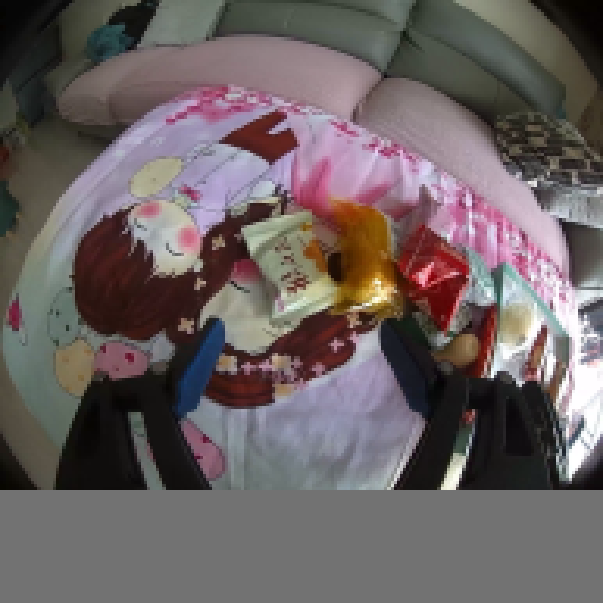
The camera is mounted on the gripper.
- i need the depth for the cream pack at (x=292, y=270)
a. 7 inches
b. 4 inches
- a
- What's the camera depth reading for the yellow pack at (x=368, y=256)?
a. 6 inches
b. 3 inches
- a
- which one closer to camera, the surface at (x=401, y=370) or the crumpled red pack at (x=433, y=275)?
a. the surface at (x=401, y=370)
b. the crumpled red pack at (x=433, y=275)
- a
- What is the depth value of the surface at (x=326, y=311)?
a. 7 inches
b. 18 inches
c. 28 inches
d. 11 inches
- a
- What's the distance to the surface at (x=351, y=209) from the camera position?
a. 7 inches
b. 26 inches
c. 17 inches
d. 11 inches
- a
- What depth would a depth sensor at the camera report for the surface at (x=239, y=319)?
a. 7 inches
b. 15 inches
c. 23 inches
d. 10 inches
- a
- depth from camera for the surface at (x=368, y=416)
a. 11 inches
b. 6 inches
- b
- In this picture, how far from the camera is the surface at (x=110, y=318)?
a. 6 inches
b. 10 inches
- a
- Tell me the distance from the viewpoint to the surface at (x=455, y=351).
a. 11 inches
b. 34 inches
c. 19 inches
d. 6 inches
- d
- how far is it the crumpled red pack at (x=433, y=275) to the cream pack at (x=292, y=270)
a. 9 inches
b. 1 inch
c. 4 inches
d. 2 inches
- c
